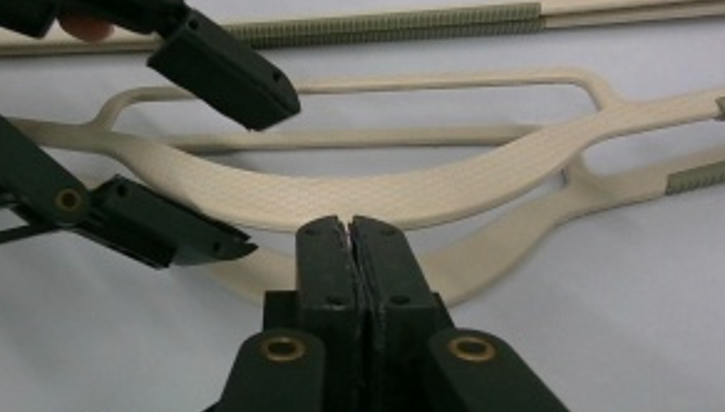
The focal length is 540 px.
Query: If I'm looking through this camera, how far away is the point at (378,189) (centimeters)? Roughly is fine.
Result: 11 cm
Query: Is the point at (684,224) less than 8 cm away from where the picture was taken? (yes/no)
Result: No
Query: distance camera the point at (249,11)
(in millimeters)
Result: 228 mm
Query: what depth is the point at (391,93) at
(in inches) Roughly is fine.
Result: 8 in
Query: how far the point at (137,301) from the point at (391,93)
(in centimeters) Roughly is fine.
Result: 12 cm
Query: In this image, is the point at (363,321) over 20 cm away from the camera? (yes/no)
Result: No
